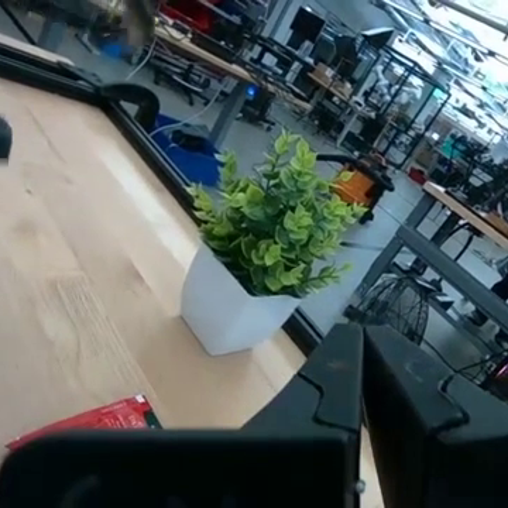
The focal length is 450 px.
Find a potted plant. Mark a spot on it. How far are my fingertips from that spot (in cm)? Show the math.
Where the fingertips would meet: at (360, 332), depth ≈ 10.9 cm
Potted plant: at (277, 219), depth ≈ 30.2 cm
Ahead = object depth - fingertip depth = 30.2 - 10.9 = 19.3 cm
Right of the fingertips ≈ -3.6 cm
Down from the fingertips ≈ -4.3 cm
Distance = sqrt(ahead^2 + right^2 + down^2) = sqrt(19.3^2 + (-3.6)^2 + (-4.3)^2) = 20.1 cm
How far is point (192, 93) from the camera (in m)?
3.71
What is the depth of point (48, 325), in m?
0.28
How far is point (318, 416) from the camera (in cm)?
6.0
